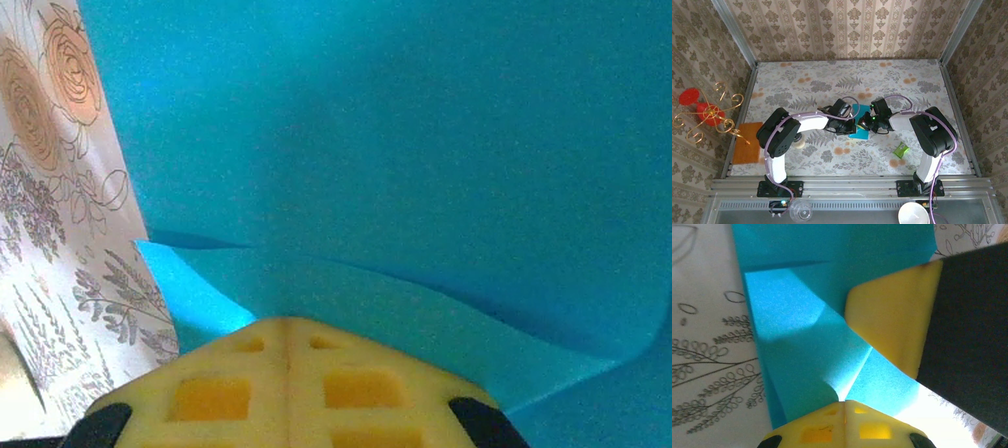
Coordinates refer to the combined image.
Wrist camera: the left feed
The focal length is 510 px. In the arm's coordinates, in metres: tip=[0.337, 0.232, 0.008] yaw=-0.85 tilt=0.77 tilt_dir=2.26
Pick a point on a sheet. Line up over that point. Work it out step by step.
Sheet: at (423, 71)
Where the gripper would land: (295, 338)
Gap right in the picture ≈ 0.020 m
Gap up in the picture ≈ 0.054 m
Picture right, in the arm's axes = (cos(yaw), sin(yaw)) = (cos(-0.85), sin(-0.85)) = (0.660, -0.751)
Picture up, in the arm's axes = (-sin(yaw), cos(yaw)) = (0.751, 0.660)
Move = gap right × picture right + gap up × picture up = 0.020 × (0.660, -0.751) + 0.054 × (0.751, 0.660) = (0.054, 0.021) m
Goal = tip + move = (0.337, 0.232) + (0.054, 0.021) = (0.391, 0.253) m
Length of the move = √(0.054² + 0.021²) = 0.058 m
Lined up before moving (within 0.02 m)? 0.058 ≥ 0.02, so no
